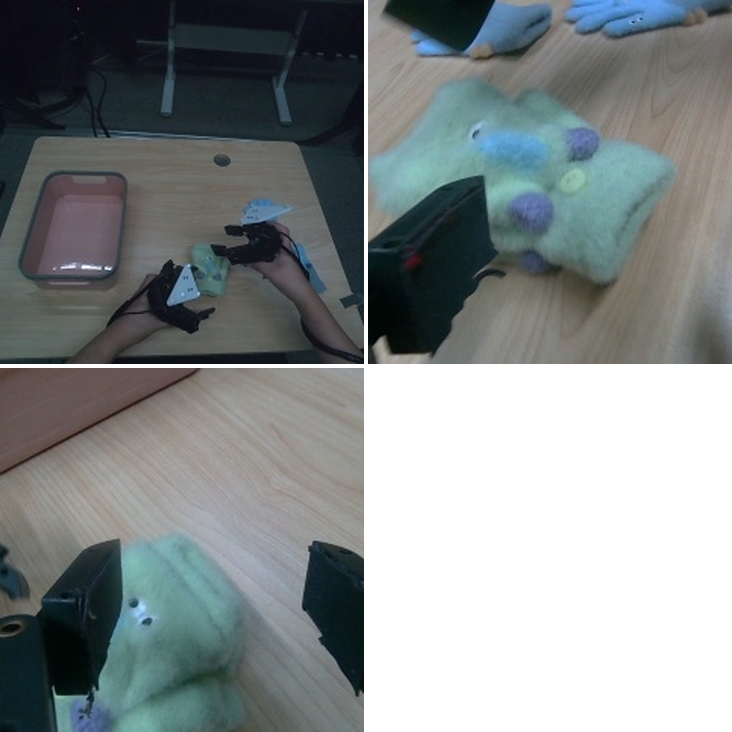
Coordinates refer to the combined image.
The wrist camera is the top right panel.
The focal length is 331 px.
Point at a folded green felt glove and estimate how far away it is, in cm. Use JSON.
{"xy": [529, 182], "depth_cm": 12.6}
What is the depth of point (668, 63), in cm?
22.8
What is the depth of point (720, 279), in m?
0.132
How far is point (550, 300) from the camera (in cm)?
13.5
